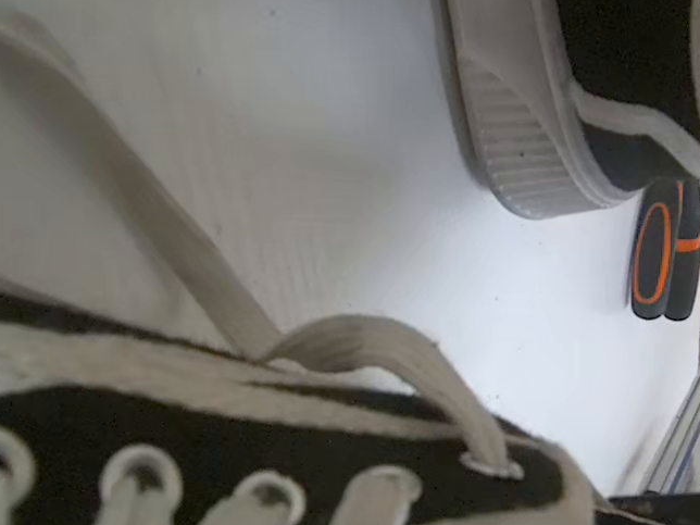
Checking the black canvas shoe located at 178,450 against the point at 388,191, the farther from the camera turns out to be the point at 388,191.
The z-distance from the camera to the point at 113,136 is 13.6 centimetres.
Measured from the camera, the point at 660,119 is 19.7 centimetres away.
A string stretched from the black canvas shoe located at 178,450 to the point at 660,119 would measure 15.9 centimetres.
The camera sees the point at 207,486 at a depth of 9.3 centimetres.
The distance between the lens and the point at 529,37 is 20.0 centimetres.
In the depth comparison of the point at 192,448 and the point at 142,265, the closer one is the point at 192,448.
